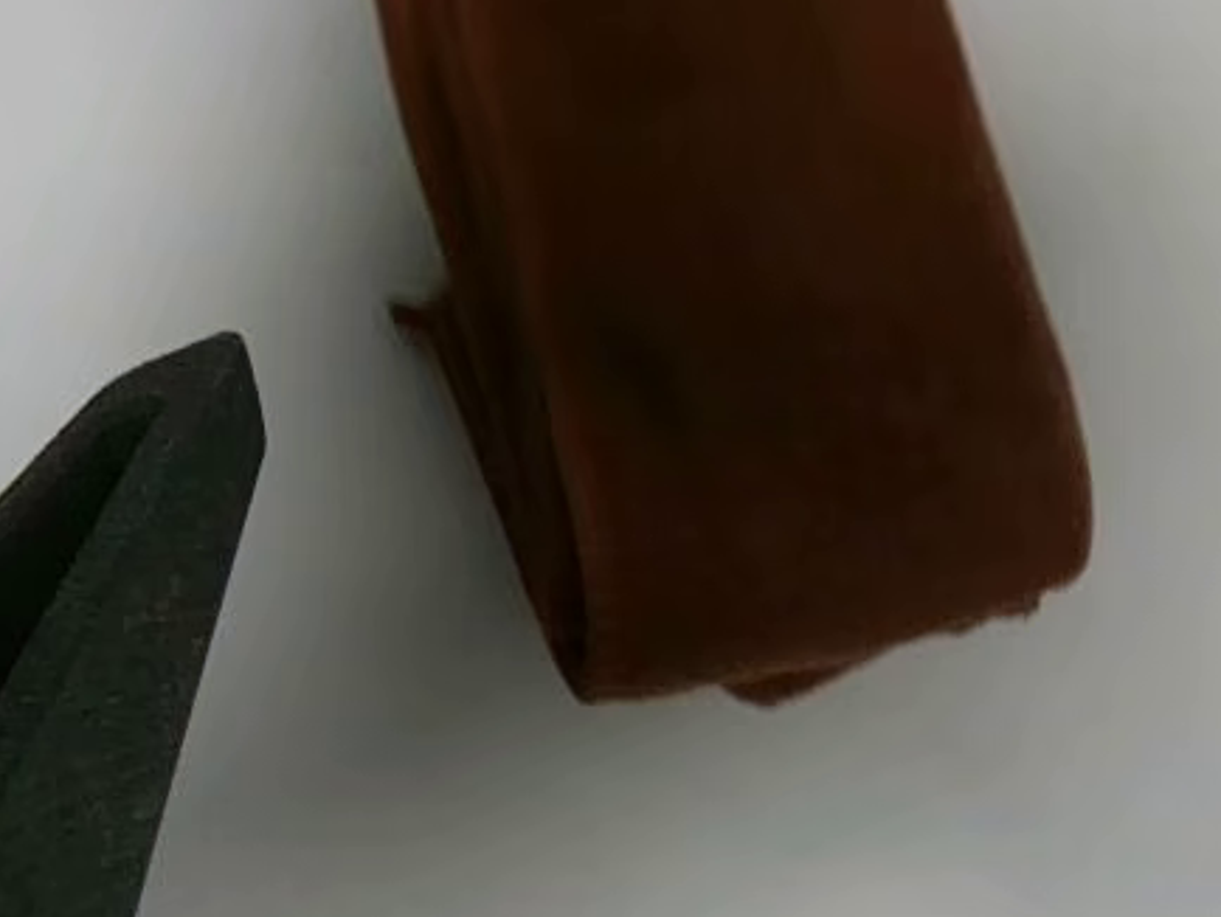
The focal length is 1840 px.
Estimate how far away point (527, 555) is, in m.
0.289
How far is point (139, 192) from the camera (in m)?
0.292
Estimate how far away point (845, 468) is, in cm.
28.3
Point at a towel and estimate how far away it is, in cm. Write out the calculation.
Position in the image: (707, 122)
Edge pixels: (424, 189), (955, 22)
Span in the image = sqrt((955 - 424)**2 + (189 - 22)**2) = 557 px
Actual span ~ 9.1 cm
Distance = focal length * actual span / span in the image = 1840 * 9.1 / 557 = 30.1 cm
